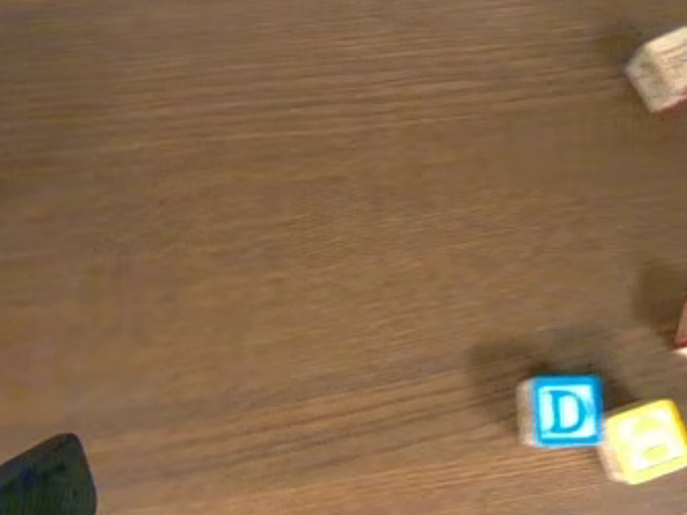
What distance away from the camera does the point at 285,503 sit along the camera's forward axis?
31.8 centimetres

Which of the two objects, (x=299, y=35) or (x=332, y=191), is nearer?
(x=332, y=191)

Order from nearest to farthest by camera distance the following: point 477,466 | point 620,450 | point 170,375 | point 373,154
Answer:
point 620,450
point 477,466
point 170,375
point 373,154

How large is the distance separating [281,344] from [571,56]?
229 mm

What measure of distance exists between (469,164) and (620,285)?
102mm

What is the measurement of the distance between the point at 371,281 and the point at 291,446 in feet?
0.29

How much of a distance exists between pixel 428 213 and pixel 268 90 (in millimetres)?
113

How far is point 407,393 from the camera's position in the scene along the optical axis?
32.7 centimetres

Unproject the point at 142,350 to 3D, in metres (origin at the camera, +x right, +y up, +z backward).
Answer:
(-0.097, -0.045, -0.341)

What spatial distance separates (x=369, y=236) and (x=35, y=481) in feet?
0.88

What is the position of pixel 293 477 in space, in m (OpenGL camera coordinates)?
(-0.023, -0.103, -0.321)

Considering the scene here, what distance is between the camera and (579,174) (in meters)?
0.35

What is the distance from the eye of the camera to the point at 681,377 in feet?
1.05

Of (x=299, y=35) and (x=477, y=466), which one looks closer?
(x=477, y=466)

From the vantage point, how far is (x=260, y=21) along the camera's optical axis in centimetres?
38.4

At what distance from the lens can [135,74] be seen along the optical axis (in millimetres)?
380

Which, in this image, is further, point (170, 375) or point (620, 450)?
point (170, 375)

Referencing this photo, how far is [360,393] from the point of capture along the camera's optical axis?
1.078 feet

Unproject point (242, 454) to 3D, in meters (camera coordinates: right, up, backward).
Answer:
(-0.047, -0.093, -0.325)

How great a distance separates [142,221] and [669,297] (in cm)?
27.7

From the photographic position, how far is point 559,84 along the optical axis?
36.4 centimetres

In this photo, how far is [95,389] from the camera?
337mm

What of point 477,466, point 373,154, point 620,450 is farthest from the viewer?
point 373,154
